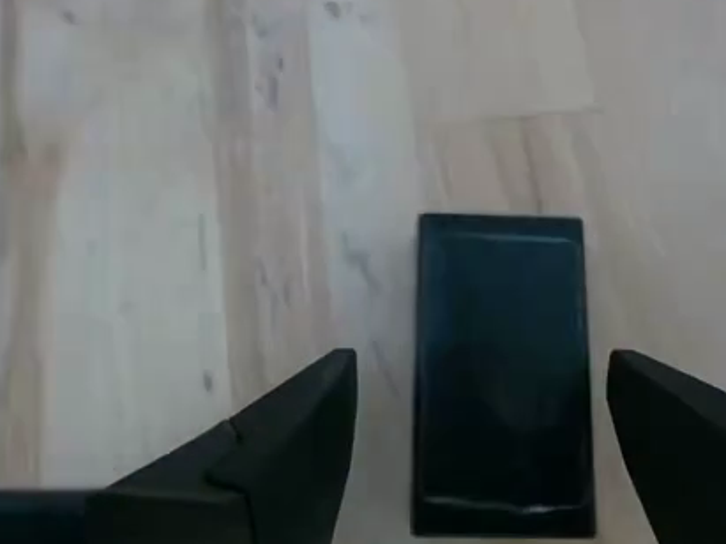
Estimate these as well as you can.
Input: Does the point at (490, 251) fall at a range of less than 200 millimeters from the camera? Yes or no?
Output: yes
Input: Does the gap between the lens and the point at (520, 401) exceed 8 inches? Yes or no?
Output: no
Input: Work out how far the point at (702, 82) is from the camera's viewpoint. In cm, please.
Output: Approximately 14.2 centimeters.
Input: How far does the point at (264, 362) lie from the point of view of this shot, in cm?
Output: 12.7 centimeters, roughly.
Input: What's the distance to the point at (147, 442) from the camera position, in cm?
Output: Depth: 12.3 centimeters.
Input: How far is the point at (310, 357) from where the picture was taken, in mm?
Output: Looks like 127 millimeters.
